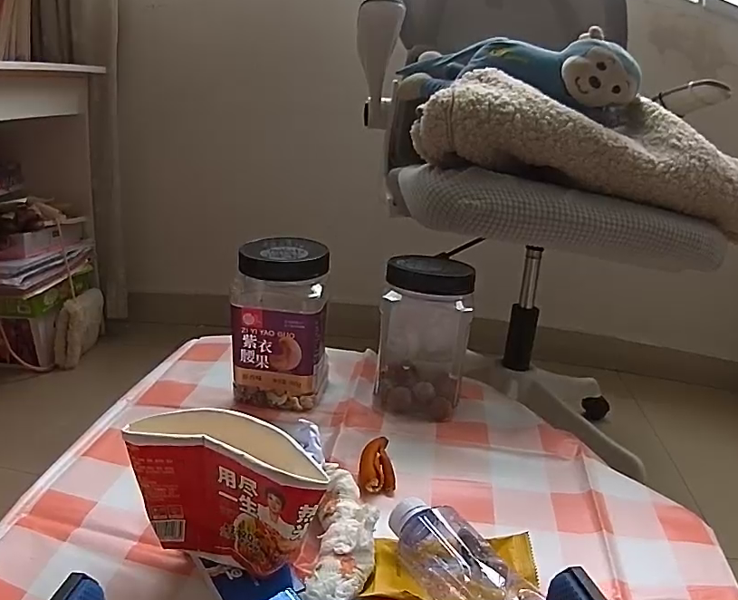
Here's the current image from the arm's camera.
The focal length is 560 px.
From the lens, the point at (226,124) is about 4.5ft away.
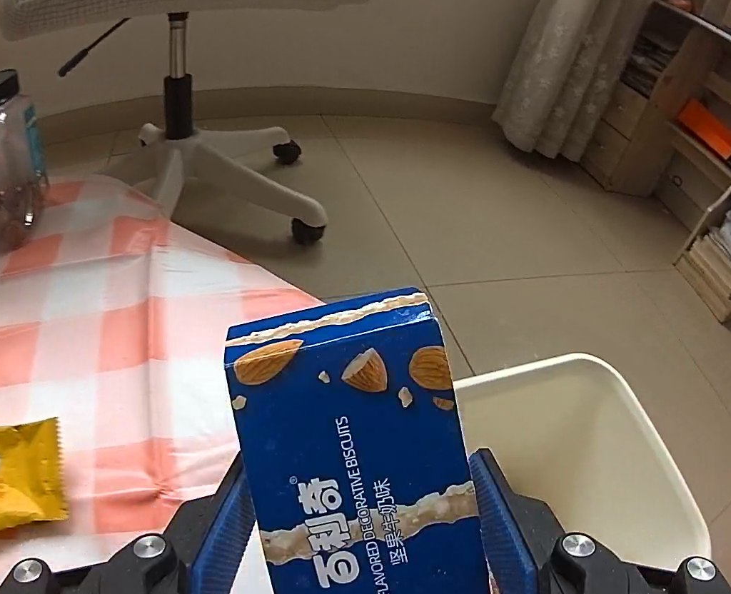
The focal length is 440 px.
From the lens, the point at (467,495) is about 0.3ft away.
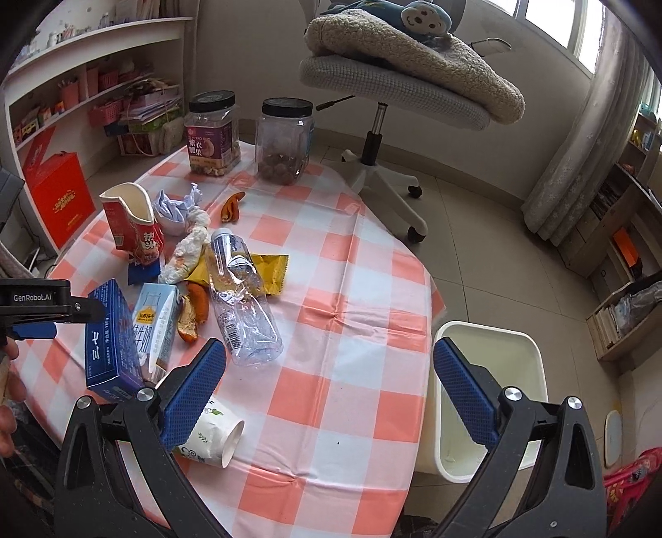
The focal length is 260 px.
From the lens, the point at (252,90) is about 3.4ft away.
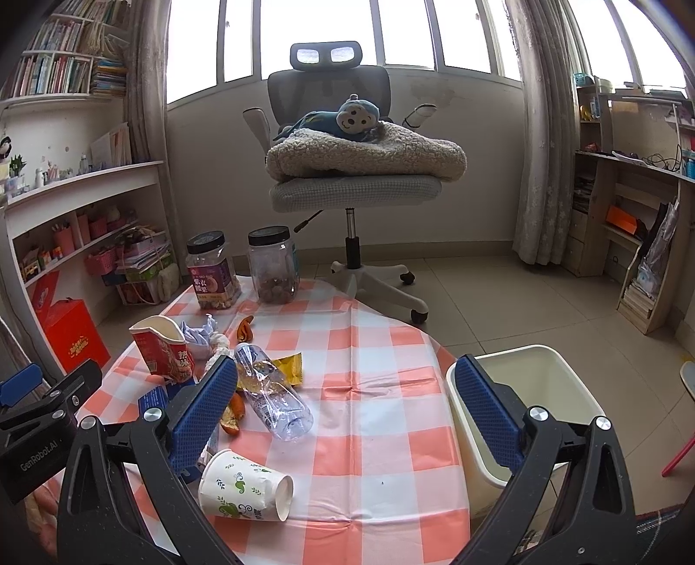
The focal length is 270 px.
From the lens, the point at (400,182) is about 2.1ft away.
